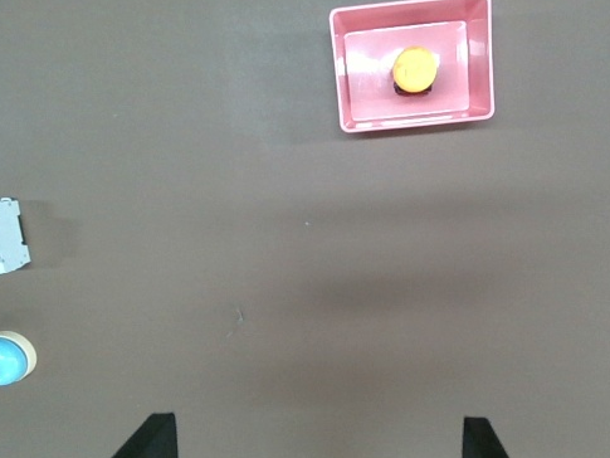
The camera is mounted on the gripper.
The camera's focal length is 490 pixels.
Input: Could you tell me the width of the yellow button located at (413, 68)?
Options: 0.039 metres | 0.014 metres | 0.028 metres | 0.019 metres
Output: 0.039 metres
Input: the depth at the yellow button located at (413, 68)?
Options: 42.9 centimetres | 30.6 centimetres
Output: 42.9 centimetres
